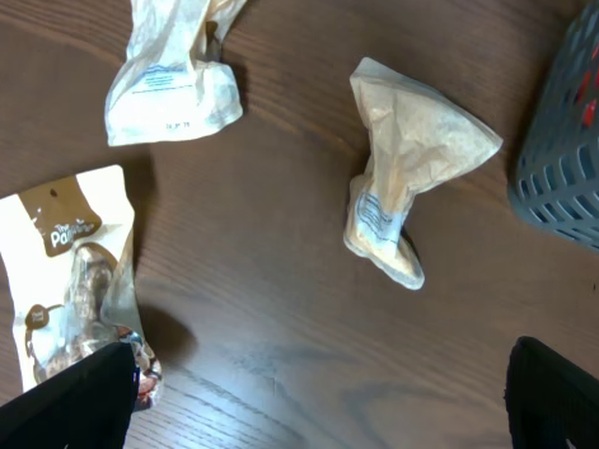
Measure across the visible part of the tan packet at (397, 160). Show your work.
Physical span ≈ 16.8 cm
Endpoints: (349, 247), (436, 92)
Span in pixels = √((436 - 349)² + (247 - 92)²) = 178 px
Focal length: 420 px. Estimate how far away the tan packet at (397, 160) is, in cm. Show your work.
Depth = focal length · physical span / span in pixels = 420 · 16.8 / 178 = 39.6 cm
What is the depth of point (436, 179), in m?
0.37
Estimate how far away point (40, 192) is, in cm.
37.1
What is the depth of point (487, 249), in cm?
39.6
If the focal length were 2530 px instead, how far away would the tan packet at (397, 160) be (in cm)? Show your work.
Depth = focal length · physical span / span in pixels = 2530 · 16.8 / 178 = 238.8 cm
